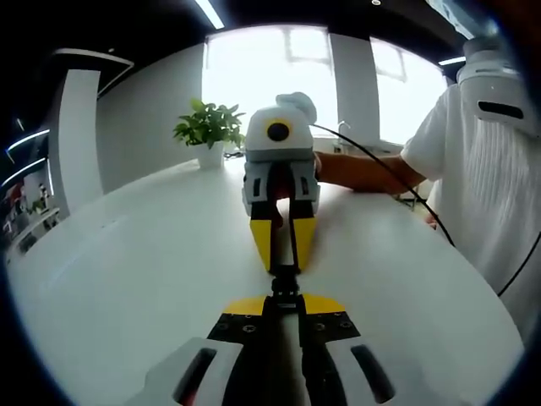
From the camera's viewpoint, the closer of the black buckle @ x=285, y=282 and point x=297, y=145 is the black buckle @ x=285, y=282.
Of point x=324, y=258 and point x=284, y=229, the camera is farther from point x=284, y=229.
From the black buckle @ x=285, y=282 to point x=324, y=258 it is 5.2 centimeters.
